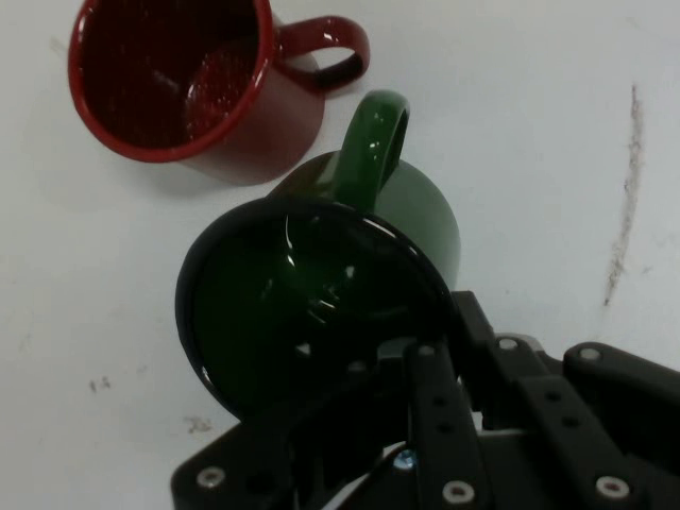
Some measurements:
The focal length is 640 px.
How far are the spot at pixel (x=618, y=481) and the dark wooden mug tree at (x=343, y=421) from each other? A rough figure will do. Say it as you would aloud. not in the image
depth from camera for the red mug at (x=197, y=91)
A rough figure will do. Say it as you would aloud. thirty-seven centimetres
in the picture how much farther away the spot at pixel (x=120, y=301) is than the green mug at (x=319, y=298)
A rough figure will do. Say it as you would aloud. fifteen centimetres
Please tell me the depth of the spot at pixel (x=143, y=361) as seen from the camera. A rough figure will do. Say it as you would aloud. thirty-eight centimetres
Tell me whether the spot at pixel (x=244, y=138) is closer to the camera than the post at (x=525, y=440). post not visible
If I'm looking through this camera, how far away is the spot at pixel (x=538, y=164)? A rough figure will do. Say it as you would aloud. thirty-two centimetres
